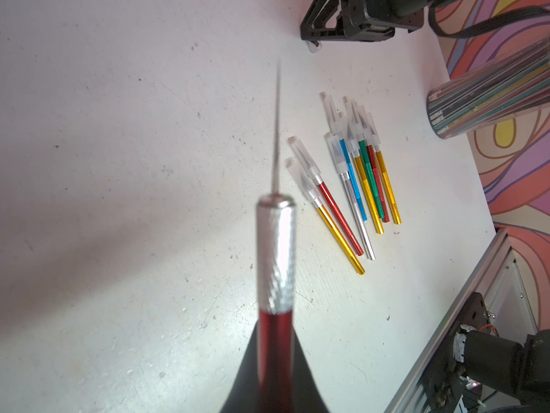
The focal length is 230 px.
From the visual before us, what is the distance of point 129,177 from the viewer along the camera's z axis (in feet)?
0.523

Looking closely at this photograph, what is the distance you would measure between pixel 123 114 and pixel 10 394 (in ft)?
0.536

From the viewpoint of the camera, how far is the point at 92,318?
14.3cm

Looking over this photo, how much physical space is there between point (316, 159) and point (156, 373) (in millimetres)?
220

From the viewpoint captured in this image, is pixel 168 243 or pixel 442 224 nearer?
pixel 168 243

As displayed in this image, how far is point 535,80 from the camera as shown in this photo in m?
0.285

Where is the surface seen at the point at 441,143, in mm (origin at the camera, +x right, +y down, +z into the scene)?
(284, -101, 396)

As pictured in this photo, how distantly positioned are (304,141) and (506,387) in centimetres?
37.7

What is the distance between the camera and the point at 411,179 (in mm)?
338

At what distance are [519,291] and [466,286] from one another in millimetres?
238

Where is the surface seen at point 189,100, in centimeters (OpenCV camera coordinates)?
(-7.0, -8.1, 18.6)

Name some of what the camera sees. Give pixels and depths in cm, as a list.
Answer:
- bare blade [276,165]: 22.4 cm

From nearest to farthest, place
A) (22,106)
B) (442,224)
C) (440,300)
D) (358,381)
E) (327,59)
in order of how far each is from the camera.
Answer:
(22,106)
(358,381)
(327,59)
(440,300)
(442,224)

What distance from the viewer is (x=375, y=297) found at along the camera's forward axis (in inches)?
10.87

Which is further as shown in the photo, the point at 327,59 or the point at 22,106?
the point at 327,59

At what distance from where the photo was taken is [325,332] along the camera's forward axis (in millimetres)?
234

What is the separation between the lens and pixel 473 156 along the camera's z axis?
1.639ft

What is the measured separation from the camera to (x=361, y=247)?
0.898 ft
